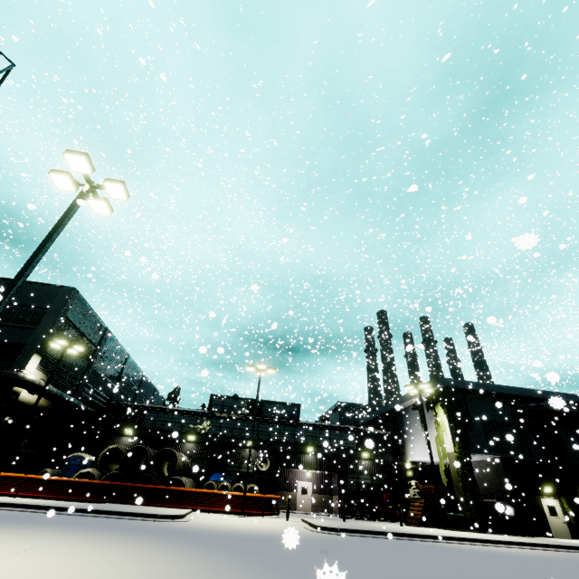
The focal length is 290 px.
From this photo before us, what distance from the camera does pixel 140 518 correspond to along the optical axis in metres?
14.4

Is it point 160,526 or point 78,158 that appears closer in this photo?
point 78,158

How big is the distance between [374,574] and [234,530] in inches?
335

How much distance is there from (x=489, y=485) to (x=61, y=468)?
39082 mm

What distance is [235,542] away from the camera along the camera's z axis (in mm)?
10727

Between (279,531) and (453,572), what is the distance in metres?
8.79

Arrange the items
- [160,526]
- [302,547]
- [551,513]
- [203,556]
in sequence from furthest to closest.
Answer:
1. [551,513]
2. [160,526]
3. [302,547]
4. [203,556]

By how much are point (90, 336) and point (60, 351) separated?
4.23m

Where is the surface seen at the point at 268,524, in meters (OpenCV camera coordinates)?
(-1.27, 14.00, 17.27)

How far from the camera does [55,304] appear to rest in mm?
24625

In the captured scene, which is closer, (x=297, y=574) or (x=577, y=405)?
(x=297, y=574)

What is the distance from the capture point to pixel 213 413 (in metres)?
30.4

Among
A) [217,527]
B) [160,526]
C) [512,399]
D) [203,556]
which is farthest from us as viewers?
[512,399]

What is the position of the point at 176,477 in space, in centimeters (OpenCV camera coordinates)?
(-826, 1377, 2123)

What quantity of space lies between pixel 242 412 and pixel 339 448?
11510 millimetres

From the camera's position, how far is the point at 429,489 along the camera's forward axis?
2338cm

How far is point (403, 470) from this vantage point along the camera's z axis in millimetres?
30625

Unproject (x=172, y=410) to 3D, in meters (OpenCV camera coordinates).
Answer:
(-12.15, 12.53, 30.03)

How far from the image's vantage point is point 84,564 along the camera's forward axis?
21.2ft

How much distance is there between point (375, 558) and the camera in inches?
391

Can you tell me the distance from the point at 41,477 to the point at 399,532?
73.5 feet

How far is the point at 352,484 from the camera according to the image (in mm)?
28984

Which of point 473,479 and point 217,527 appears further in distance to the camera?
point 473,479
